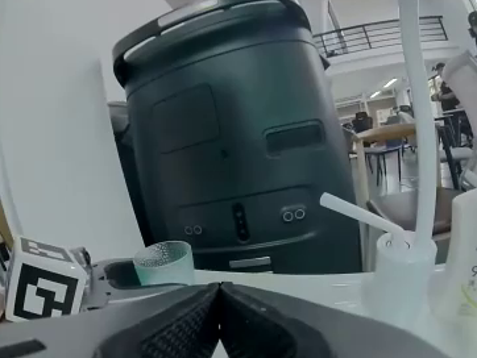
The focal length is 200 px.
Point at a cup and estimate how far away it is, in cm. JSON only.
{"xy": [166, 269], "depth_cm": 22.6}
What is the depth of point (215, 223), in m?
0.445
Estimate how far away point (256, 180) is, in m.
0.409
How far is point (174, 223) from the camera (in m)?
0.476
